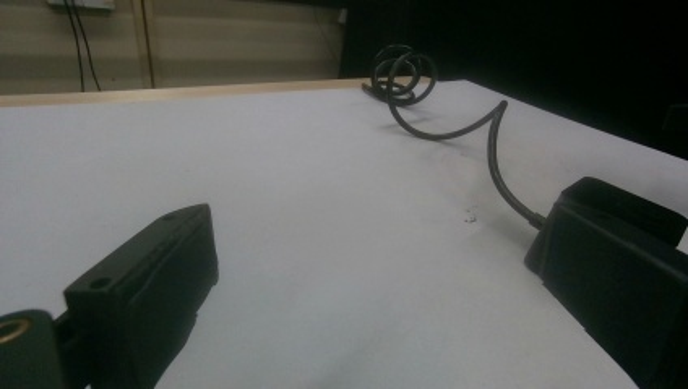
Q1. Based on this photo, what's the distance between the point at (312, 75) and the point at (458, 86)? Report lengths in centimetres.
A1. 132.4 centimeters

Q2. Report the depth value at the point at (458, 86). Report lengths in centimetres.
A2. 64.1 centimeters

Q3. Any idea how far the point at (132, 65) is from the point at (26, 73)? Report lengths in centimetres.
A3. 30.3 centimeters

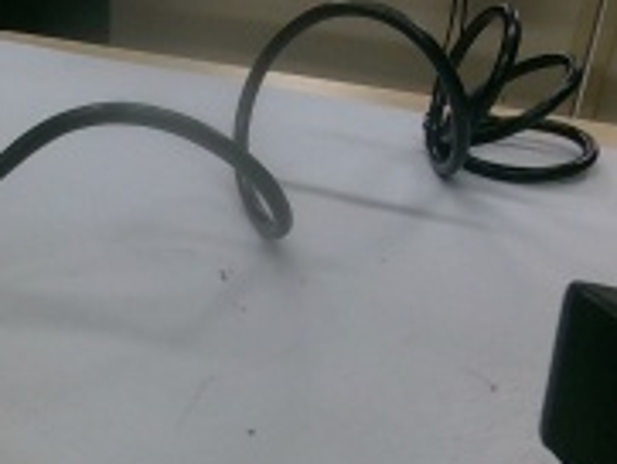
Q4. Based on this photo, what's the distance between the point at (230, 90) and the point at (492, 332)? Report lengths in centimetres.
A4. 28.3 centimeters

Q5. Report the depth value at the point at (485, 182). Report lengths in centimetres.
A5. 37.6 centimeters

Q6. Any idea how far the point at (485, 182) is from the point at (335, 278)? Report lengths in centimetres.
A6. 11.9 centimeters

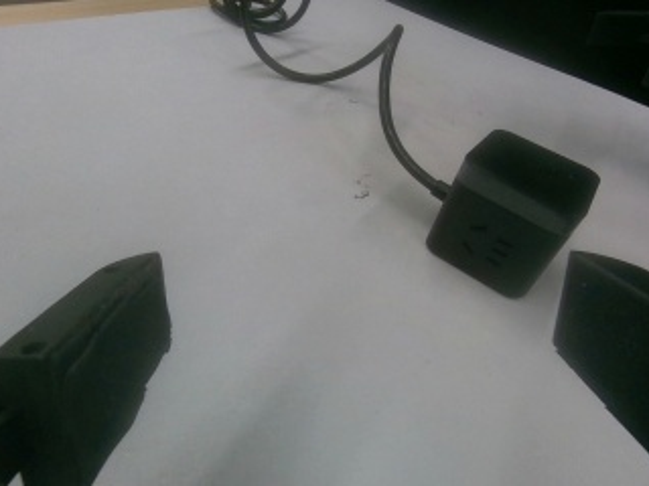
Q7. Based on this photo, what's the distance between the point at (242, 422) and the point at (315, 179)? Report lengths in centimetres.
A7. 15.9 centimeters

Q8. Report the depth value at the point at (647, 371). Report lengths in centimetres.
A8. 7.2 centimeters

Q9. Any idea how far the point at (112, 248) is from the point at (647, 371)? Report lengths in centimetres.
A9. 19.9 centimeters

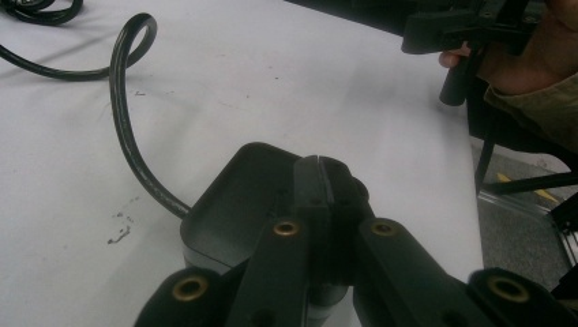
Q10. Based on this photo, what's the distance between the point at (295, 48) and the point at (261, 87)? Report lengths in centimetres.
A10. 10.3 centimeters

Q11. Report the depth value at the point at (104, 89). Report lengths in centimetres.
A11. 23.3 centimeters

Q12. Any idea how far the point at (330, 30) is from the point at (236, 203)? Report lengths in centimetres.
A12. 36.7 centimeters

